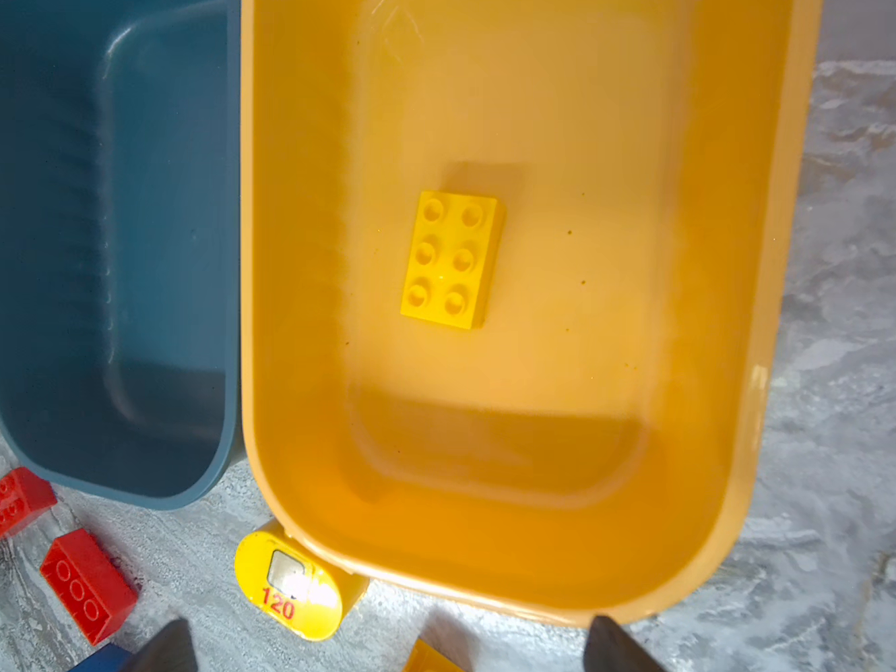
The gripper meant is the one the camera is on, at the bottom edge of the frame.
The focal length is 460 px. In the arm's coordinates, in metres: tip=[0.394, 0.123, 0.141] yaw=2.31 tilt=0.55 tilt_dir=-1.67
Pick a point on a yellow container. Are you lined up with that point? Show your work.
Yellow container: pixel (519, 466)
Going straight down, the gripper lands at: (482, 483)
Offset right in the picture ≈ 0.016 m
Offset up in the picture ≈ 0.009 m
Picture right, in the arm's axes = (cos(yaw), sin(yaw)) = (cos(2.31), sin(2.31)) = (-0.674, 0.739)
Picture up, in the arm's axes = (-sin(yaw), cos(yaw)) = (-0.739, -0.674)
Move = offset right × picture right + offset up × picture up = 0.016 × (-0.674, 0.739) + 0.009 × (-0.739, -0.674) = (-0.017, 0.006) m
Goal = tip + move = (0.394, 0.123) + (-0.017, 0.006) = (0.377, 0.129) m
Distance to move = √((-0.017)² + 0.006²) = 0.018 m
Lined up (within 0.02 m)? 0.018 < 0.02, so yes
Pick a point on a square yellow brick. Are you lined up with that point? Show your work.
Square yellow brick: pixel (460, 222)
Going straight down, the gripper lands at: (482, 483)
Offset right in the picture ≈ -0.006 m
Offset up in the picture ≈ 0.104 m
Picture right, in the arm's axes = (cos(yaw), sin(yaw)) = (cos(2.31), sin(2.31)) = (-0.674, 0.739)
Picture up, in the arm's axes = (-sin(yaw), cos(yaw)) = (-0.739, -0.674)
Move = offset right × picture right + offset up × picture up = -0.006 × (-0.674, 0.739) + 0.104 × (-0.739, -0.674) = (-0.073, -0.075) m
Goal = tip + move = (0.394, 0.123) + (-0.073, -0.075) = (0.321, 0.048) m
Distance to move = √((-0.073)² + (-0.075)²) = 0.105 m
Lined up (within 0.02 m)? 0.105 ≥ 0.02, so no
